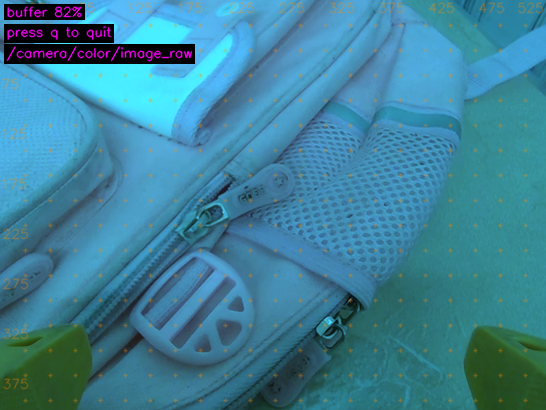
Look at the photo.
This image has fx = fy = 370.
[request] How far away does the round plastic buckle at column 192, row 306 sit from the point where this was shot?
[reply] 0.117 metres
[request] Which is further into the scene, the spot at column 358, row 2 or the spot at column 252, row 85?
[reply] The spot at column 358, row 2
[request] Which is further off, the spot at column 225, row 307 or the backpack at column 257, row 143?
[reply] The backpack at column 257, row 143
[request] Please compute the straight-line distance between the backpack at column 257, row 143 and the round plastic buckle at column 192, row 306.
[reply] 0.070 metres
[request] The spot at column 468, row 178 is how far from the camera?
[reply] 0.202 metres
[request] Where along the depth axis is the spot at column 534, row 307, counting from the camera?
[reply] 0.155 metres
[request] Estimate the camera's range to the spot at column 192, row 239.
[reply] 0.131 metres
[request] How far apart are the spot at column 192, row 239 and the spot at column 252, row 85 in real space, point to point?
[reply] 0.079 metres
